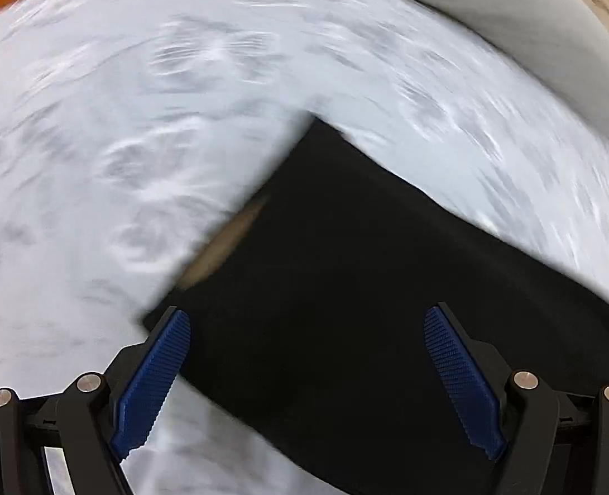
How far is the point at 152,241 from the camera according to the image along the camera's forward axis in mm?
173

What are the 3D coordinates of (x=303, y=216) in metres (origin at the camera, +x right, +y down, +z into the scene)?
(0.000, -0.018, 0.201)

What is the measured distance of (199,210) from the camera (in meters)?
0.191

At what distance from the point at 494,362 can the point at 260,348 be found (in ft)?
0.352

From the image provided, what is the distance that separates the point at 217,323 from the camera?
16.0 centimetres

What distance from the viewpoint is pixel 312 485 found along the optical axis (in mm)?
135

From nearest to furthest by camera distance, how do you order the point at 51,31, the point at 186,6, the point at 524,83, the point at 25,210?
the point at 25,210 → the point at 51,31 → the point at 186,6 → the point at 524,83

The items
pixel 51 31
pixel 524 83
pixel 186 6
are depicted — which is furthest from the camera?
pixel 524 83

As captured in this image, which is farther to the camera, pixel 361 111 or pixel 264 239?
pixel 361 111

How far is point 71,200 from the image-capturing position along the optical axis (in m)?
0.167

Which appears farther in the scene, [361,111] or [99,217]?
[361,111]

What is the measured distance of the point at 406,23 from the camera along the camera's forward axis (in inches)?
19.29

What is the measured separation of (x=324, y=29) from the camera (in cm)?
36.5

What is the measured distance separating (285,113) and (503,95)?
421 millimetres

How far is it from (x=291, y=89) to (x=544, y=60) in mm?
706

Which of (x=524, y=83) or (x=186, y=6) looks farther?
(x=524, y=83)

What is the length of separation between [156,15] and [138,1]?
0.053 meters

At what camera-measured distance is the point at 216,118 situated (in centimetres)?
23.1

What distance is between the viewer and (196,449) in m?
0.130

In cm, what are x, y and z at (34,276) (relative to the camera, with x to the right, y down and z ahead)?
(-14.1, 1.9, 14.0)

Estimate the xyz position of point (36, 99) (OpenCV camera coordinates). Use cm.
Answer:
(-21.0, -10.9, 18.9)

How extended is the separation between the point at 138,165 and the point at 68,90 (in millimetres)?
108

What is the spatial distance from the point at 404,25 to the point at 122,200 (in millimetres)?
530
